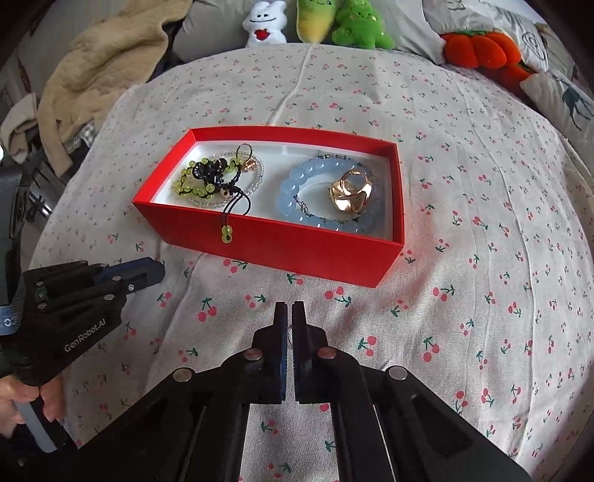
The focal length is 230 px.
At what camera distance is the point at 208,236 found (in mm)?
147

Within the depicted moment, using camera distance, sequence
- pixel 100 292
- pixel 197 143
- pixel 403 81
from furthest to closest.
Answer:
pixel 403 81 → pixel 197 143 → pixel 100 292

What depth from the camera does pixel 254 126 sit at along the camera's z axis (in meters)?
0.164

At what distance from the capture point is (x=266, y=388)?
0.065m

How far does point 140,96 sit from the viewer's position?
1.353 feet

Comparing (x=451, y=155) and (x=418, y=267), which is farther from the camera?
(x=451, y=155)

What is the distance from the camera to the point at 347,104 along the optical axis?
0.796ft

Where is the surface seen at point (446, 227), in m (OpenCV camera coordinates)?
(0.130, -0.019, 0.157)

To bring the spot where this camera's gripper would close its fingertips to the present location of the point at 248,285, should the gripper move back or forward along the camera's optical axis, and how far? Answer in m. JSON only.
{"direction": "forward", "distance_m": 0.029}

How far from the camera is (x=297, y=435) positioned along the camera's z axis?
0.099m

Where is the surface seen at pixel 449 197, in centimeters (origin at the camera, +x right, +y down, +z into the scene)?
(14.9, -5.0, 17.3)

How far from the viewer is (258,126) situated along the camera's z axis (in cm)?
16.3

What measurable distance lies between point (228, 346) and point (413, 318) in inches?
4.85

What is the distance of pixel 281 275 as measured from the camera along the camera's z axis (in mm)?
160

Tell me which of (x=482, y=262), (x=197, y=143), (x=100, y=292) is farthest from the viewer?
(x=197, y=143)

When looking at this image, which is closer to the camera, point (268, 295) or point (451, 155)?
point (268, 295)

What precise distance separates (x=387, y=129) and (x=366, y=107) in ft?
0.147

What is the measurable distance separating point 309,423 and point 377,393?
0.068 m

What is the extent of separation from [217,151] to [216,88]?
0.275m

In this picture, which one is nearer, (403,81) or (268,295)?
(268,295)

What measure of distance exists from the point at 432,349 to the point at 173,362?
174 mm

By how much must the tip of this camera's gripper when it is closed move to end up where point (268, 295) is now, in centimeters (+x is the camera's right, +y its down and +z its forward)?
(-1.6, -0.5, 2.5)

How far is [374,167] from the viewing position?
0.490 ft

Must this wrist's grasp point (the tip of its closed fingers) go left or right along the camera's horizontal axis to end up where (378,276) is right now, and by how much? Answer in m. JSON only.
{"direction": "right", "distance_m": 0.053}

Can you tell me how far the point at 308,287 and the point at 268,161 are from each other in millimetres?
100

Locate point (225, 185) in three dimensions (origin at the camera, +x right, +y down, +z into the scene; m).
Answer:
(-0.042, -0.042, 0.141)

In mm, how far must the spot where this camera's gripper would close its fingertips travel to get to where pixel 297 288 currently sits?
28
